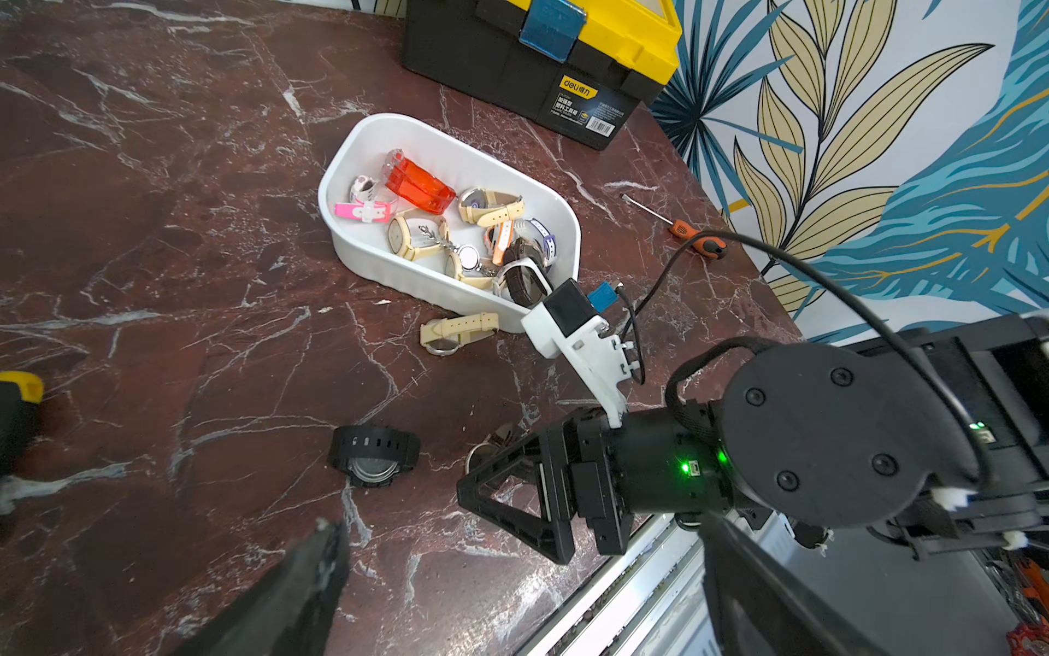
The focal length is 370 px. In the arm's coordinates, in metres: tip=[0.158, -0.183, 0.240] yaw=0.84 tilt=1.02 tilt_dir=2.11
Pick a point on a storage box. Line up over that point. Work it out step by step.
Storage box: pixel (397, 271)
Spot straight below the gripper: (393, 533)
Error right in the image ≈ -0.032 m
Error up in the image ≈ 0.192 m
Image right, in the arm's axes = (cos(yaw), sin(yaw)) = (cos(0.84), sin(0.84)) = (0.667, 0.745)
Image up, in the arm's axes = (-sin(yaw), cos(yaw)) = (-0.745, 0.667)
Move = error right × image right + error up × image up = -0.032 × (0.667, 0.745) + 0.192 × (-0.745, 0.667) = (-0.164, 0.104) m
Target = tip + move = (0.158, -0.183) + (-0.164, 0.104) = (-0.006, -0.079) m
Distance to move = √((-0.164)² + 0.104²) = 0.194 m
Lined up already (within 0.02 m)? 0.194 ≥ 0.02, so no
